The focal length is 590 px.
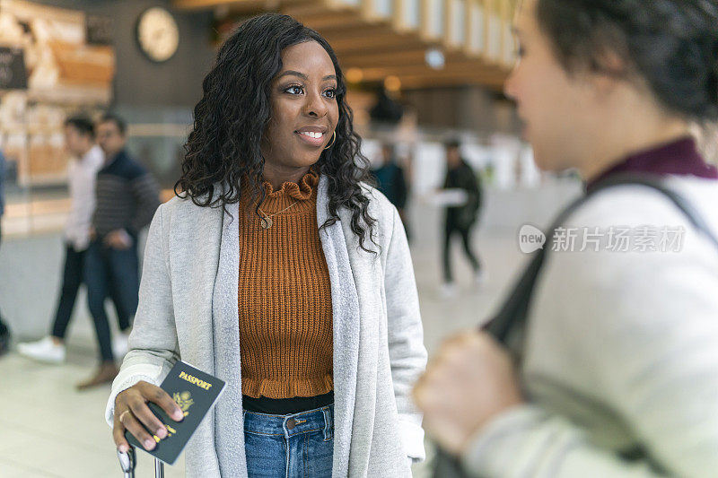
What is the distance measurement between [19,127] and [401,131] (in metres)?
7.92

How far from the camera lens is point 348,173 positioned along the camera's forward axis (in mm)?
1536

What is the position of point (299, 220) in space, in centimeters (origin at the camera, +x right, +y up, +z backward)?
(-15, 5, -148)

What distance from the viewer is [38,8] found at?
18.9 feet

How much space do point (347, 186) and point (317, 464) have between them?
0.67m

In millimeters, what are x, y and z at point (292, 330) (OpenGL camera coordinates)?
(-152, -209, -1351)

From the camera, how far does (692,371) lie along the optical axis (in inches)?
18.4

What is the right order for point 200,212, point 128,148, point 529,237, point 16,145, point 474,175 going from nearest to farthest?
point 529,237 → point 200,212 → point 16,145 → point 128,148 → point 474,175

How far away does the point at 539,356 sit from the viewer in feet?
1.78

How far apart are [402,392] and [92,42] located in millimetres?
7484

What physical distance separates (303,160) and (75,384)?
3444 mm

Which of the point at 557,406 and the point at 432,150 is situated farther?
the point at 432,150

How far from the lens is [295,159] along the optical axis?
4.66ft

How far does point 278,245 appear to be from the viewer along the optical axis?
1437 millimetres

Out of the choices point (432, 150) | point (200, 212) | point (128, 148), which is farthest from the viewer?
point (432, 150)

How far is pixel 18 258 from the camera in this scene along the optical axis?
9.73 ft

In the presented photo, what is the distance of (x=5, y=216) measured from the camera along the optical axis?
281 cm

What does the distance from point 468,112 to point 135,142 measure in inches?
476

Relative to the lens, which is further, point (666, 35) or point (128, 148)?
point (128, 148)

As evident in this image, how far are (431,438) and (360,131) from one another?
30.6ft

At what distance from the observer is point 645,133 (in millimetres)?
565

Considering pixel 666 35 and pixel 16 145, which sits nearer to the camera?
pixel 666 35

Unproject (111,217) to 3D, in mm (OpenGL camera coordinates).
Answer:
(-1804, 157, -4324)
